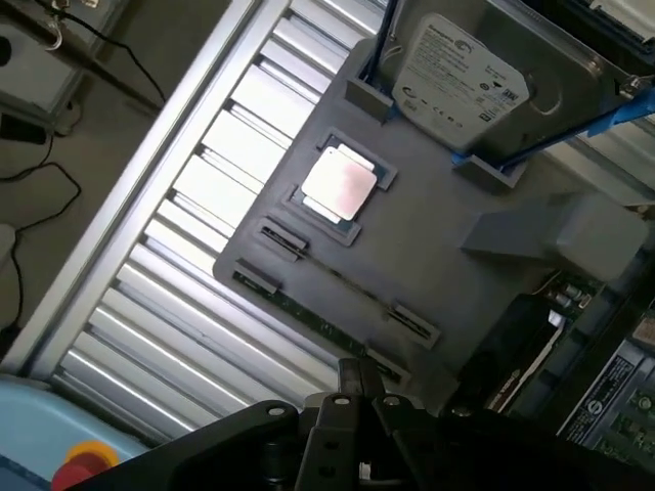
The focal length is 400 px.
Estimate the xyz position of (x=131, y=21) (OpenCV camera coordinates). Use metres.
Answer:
(-0.530, -0.620, 1.081)

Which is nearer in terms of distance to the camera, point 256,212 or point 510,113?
point 510,113

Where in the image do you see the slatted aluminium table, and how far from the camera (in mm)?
[205, 204], 299 mm

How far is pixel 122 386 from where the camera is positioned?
30.4 centimetres

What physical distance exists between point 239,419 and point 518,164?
0.234 meters

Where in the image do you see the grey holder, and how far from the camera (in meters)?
(431, 246), 0.292 meters

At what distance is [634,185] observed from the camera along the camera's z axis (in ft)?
0.974

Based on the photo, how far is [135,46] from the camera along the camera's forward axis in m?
1.089

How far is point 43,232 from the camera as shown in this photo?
113.6 centimetres

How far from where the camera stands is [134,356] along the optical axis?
12.10 inches

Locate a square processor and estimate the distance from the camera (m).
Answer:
[340,185], 0.277 m

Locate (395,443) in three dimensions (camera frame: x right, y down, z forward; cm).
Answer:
(1.5, 4.2, 8.7)

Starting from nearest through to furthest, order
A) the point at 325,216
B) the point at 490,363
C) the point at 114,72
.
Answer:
the point at 490,363, the point at 325,216, the point at 114,72

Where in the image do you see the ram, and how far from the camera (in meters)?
(319, 319), 0.291 meters

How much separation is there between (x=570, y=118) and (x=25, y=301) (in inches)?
54.96

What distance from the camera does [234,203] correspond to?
11.75 inches

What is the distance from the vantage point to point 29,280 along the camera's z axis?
3.758ft

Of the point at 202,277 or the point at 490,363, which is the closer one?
the point at 490,363

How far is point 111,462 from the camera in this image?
0.262 m

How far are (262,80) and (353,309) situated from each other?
0.181 metres

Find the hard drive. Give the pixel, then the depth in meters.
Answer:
[461, 72], 0.195 meters

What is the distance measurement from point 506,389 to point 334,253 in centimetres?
13.9
